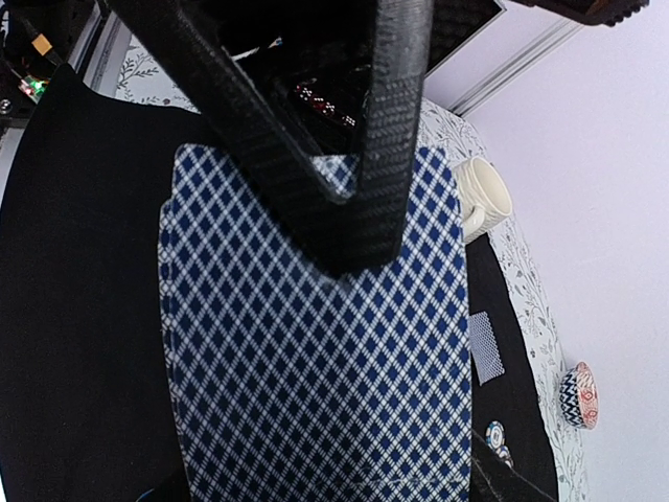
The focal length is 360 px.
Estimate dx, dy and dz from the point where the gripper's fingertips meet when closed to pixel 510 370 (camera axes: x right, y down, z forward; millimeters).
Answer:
(234, 112, 330)

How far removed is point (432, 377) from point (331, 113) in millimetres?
377

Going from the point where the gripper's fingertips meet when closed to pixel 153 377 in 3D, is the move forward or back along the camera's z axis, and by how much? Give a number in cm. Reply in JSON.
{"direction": "forward", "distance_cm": 10.1}

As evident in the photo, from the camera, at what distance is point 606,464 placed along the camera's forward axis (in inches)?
17.69

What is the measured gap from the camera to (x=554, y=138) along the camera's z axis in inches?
23.43

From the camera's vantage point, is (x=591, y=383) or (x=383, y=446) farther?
(x=591, y=383)

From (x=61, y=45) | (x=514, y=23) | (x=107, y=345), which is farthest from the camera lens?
(x=514, y=23)

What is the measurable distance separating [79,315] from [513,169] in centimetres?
75.3

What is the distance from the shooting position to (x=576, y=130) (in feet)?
1.826

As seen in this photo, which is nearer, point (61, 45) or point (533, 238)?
point (61, 45)

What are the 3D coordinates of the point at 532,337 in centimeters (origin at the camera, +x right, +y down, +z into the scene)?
(31.9, 14.3, 50.8)

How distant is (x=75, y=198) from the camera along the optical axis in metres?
0.203

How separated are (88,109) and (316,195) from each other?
0.282 meters

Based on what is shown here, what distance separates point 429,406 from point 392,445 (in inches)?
0.42

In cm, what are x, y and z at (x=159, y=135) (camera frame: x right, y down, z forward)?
(-15.0, -9.6, 26.6)

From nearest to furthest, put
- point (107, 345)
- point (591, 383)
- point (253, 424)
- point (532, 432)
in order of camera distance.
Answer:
point (253, 424), point (107, 345), point (532, 432), point (591, 383)

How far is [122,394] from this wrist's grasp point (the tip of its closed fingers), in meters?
0.160

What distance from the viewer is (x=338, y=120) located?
0.396 metres

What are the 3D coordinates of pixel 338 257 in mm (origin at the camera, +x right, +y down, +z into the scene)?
(0, 2, 64)

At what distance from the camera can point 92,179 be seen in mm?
216

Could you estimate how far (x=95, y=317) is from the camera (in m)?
0.186

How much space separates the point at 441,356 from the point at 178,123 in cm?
29.9

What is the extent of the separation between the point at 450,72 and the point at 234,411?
0.768 meters

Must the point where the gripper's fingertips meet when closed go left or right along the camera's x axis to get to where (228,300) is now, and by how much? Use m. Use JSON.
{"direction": "left", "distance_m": 0.020}

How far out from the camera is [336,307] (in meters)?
0.064

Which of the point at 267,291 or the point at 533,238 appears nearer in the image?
the point at 267,291

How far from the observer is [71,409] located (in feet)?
0.505
